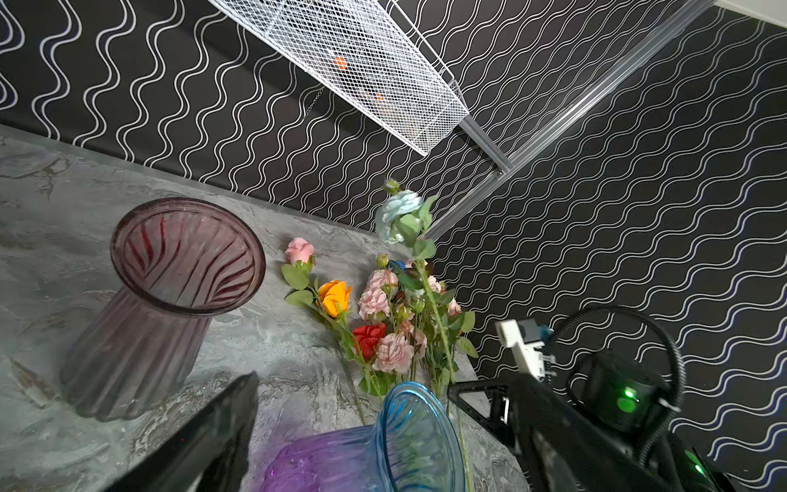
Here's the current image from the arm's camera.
gripper goes 0.3 meters forward, fingertips past the maroon vase? True or false?
Answer: True
Given that the maroon vase won't move, must the orange rose go left or right to reach it?
Answer: Left
With the camera as the reference point, is the orange rose closer or farther than the maroon vase?
Answer: Farther
